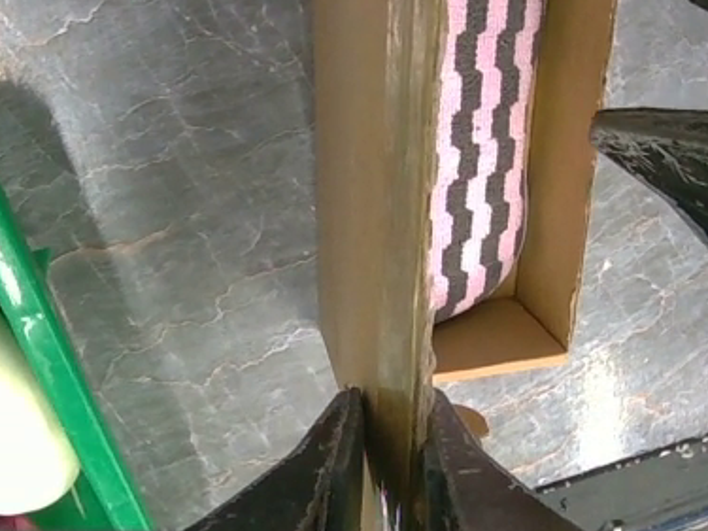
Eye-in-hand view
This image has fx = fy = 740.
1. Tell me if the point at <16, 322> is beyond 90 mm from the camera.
Yes.
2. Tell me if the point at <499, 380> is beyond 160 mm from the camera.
Yes.
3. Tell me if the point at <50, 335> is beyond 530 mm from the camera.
No.
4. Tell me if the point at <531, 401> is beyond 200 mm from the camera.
Yes.
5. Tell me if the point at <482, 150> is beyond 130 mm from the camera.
Yes.
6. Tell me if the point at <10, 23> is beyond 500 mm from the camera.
No.
